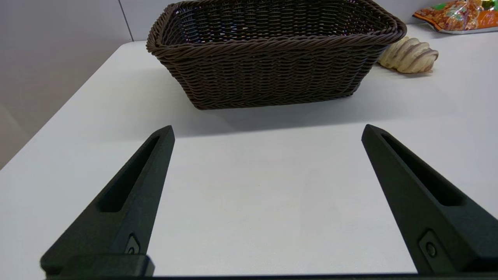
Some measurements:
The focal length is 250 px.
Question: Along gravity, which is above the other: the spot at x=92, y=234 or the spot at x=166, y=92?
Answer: spot at x=92, y=234

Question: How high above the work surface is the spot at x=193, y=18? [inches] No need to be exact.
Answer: 3

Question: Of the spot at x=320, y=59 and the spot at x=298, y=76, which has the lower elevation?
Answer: spot at x=298, y=76

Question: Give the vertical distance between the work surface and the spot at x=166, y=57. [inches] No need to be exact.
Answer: 4

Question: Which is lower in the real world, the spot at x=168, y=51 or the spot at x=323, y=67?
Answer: spot at x=323, y=67

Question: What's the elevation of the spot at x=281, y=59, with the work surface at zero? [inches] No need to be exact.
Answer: 3

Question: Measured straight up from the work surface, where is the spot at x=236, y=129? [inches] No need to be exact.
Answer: 0

